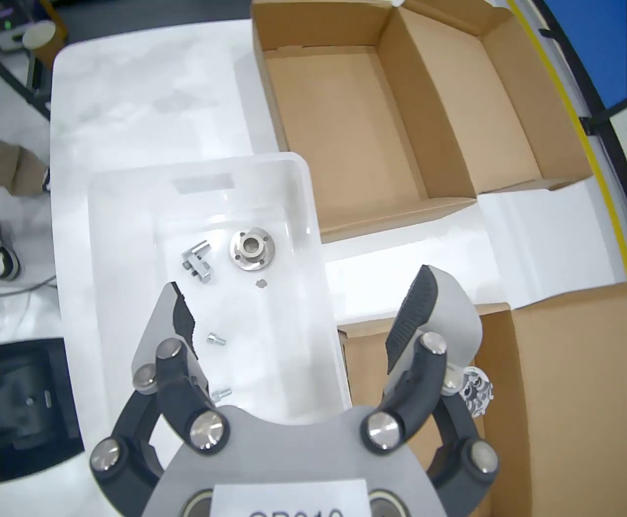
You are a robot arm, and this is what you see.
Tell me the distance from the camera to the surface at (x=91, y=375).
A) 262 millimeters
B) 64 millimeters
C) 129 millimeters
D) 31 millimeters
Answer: A
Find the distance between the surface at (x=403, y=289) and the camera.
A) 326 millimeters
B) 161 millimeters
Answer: A
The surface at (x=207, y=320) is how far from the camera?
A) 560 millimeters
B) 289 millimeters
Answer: B
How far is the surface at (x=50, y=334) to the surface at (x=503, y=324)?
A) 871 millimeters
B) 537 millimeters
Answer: B
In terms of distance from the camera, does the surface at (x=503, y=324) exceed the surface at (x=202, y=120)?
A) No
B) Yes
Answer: A
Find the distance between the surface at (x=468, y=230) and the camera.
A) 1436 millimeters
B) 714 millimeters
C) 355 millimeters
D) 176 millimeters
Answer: C
